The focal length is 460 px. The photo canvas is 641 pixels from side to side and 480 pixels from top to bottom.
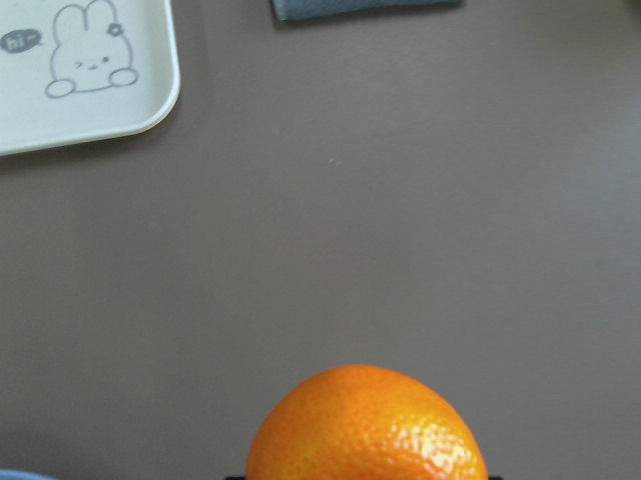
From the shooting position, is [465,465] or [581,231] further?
[581,231]

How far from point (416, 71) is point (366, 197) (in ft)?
0.28

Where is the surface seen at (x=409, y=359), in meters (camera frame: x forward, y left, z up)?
(0.268, -0.051, -0.070)

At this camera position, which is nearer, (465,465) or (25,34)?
(465,465)

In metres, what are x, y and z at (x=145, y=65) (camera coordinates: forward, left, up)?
(0.296, 0.113, 0.111)

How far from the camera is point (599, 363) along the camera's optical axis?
0.26 meters

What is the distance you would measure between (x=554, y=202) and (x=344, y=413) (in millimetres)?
209

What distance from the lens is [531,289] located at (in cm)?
27.0

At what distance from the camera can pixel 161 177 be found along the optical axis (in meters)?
0.29

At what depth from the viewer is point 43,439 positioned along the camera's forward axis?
27.2 cm

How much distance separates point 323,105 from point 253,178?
2.48 inches

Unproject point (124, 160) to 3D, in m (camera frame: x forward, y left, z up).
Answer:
(0.291, 0.124, 0.049)

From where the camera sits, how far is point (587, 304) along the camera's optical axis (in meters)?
0.27

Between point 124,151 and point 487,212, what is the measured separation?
8.94 inches

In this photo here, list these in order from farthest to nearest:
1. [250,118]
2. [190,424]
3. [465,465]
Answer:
[250,118]
[190,424]
[465,465]

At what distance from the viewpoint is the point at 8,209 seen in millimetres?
291

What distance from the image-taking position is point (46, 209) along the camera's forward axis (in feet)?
0.95

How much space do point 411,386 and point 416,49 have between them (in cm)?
22.5

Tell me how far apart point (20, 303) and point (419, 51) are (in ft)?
0.96

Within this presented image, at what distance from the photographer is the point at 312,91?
29.1cm

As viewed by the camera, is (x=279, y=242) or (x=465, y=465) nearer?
(x=465, y=465)

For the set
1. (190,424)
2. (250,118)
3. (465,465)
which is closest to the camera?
(465,465)

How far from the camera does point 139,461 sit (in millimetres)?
269
